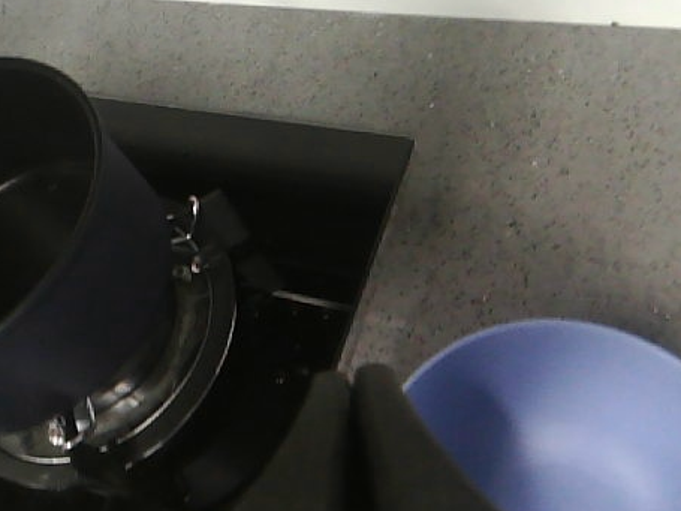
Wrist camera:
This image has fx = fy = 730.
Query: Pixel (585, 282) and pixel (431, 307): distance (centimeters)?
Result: About 8.1 cm.
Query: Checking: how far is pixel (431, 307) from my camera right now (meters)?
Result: About 0.394 m.
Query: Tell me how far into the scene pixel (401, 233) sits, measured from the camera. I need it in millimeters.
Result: About 421 mm.
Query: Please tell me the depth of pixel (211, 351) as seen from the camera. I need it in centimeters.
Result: About 40.0 cm.
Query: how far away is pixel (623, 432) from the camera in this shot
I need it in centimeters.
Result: About 31.5 cm.
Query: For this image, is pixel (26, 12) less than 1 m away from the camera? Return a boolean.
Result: True
